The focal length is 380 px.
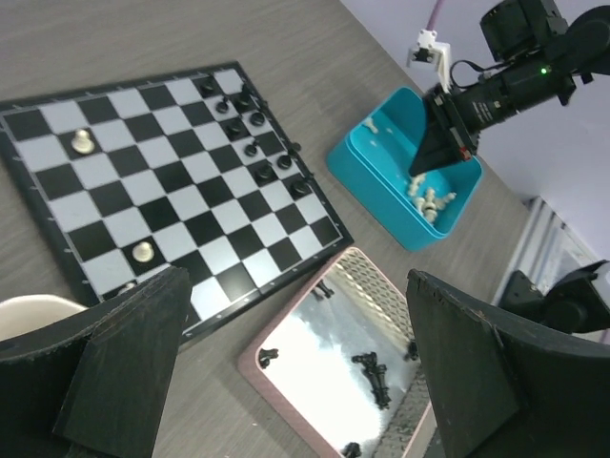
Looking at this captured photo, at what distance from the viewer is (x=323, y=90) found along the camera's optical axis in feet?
1.843

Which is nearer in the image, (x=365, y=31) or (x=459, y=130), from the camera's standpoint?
(x=459, y=130)

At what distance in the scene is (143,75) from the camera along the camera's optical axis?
43.3 cm

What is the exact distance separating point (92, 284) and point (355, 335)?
27.2 centimetres

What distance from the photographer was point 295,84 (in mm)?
540

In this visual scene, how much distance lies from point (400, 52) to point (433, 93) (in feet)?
0.858

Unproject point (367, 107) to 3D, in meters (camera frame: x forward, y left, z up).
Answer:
(0.594, -0.098, 0.196)

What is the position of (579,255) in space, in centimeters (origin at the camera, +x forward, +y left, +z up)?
(70.6, -52.3, -4.6)

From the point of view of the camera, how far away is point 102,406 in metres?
0.084

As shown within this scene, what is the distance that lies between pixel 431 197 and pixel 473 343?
1.614ft

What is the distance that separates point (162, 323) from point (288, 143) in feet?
1.251

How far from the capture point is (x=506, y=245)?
0.620 m

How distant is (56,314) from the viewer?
229mm

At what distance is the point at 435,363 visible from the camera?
0.118 meters

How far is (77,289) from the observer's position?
30.9cm

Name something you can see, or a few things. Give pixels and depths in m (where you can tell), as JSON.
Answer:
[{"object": "pink tray", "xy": [297, 303]}, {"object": "board", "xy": [191, 205], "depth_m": 0.381}, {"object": "table", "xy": [95, 37], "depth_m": 0.424}]

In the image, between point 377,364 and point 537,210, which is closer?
point 377,364

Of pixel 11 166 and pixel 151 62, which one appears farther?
pixel 151 62
